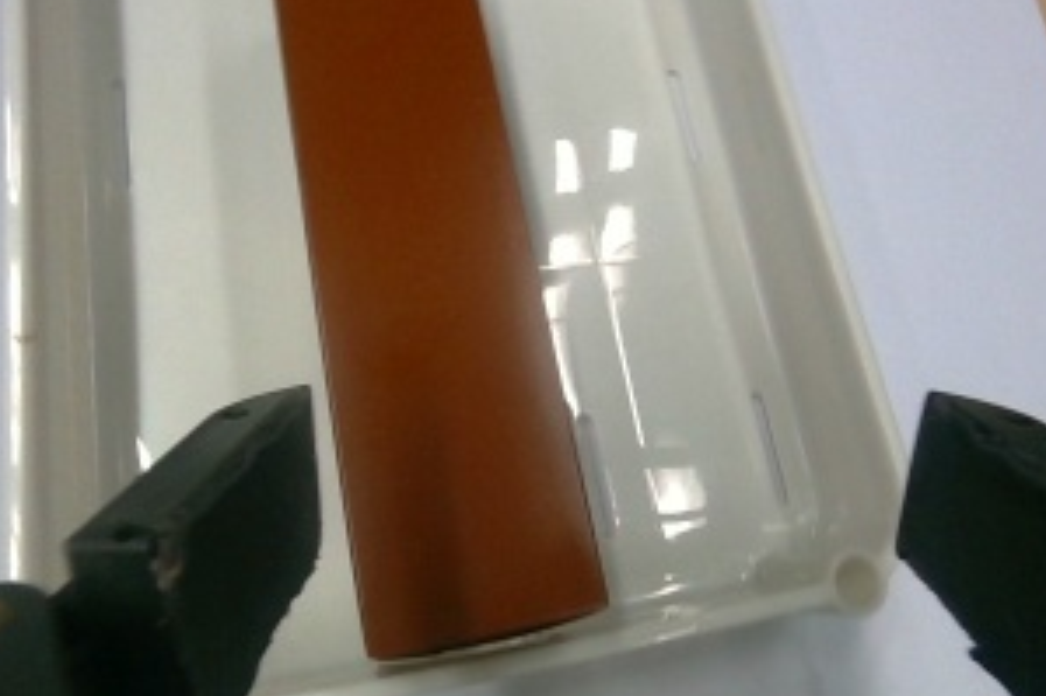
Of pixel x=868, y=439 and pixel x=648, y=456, pixel x=648, y=456 is lower.
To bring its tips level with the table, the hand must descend 10.1 centimeters.
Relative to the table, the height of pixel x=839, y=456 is 2.0 centimeters.
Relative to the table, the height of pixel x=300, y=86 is 5.7 centimeters.
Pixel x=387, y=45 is 5.8 centimeters above the table.
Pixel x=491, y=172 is 5.9 centimeters above the table.
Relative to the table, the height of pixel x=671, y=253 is 0.0 centimeters.
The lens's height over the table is 20.8 centimeters.
